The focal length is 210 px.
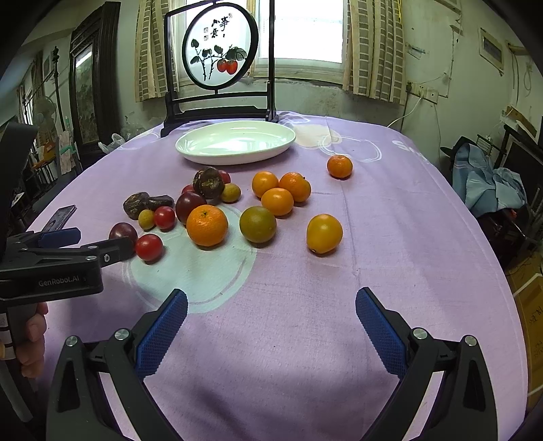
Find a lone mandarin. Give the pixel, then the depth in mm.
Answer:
[339, 166], 319 mm

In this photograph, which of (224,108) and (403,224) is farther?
(224,108)

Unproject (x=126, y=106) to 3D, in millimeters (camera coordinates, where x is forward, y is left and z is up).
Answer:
(1124, 1152, 989)

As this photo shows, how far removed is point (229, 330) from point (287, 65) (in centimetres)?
126.3

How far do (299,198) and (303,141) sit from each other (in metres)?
0.258

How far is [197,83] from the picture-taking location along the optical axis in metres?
0.515

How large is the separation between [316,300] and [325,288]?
1.5 centimetres

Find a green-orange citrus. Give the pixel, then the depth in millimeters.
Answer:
[258, 224], 206 millimeters

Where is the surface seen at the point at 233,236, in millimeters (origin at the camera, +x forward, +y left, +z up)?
(231, 43, -6)

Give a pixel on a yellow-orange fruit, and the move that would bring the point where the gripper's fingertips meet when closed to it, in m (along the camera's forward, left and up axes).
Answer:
[324,233], offset (0.069, -0.049, 0.034)

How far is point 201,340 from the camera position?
0.468 feet

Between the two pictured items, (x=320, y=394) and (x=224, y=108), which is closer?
(x=320, y=394)

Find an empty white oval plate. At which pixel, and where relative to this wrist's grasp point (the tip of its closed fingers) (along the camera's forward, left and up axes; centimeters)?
(236, 142), offset (31.2, 8.4, 23.7)

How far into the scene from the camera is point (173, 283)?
7.17 inches

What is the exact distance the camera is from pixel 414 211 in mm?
263

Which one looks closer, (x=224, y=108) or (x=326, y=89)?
(x=224, y=108)

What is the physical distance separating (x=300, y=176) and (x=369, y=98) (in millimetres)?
1050

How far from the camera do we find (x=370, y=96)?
760 millimetres

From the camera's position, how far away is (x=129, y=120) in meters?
1.205

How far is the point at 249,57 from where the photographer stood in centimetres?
39.6

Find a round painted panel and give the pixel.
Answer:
(221,48)

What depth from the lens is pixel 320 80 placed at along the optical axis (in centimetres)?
90.6
